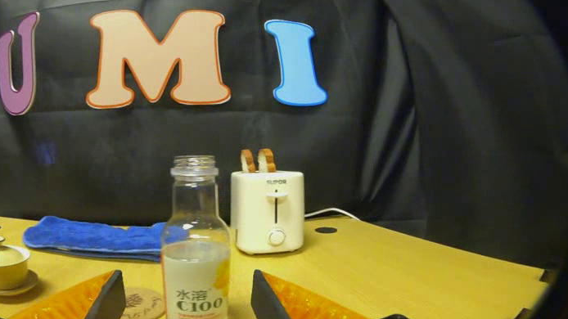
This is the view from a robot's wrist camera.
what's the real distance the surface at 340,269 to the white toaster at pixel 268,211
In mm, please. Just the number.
201
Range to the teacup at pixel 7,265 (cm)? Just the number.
16.0
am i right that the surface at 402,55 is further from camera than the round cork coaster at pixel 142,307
yep
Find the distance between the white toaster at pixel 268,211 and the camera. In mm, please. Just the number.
528
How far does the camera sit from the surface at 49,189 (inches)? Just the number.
21.1
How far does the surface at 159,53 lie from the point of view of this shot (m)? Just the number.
0.653
